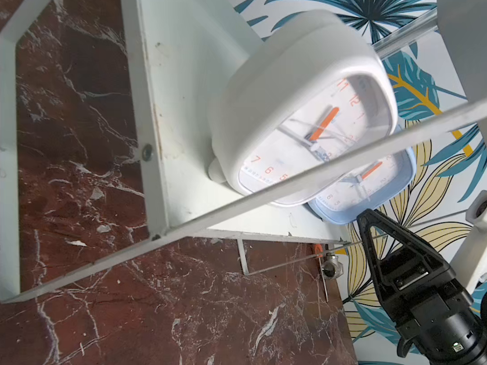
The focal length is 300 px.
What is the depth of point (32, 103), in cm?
25.8
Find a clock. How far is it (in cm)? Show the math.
Pixel: (308, 93)
Edge pixels: (211, 131), (379, 59)
Apparent size = √((379 − 211)² + (131 − 59)²) = 183 px
True size ≈ 8.2 cm
Depth = focal length × true size / apparent size = 300 × 8.2 / 183 = 13.4 cm
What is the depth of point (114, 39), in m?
0.363
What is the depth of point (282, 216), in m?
0.229
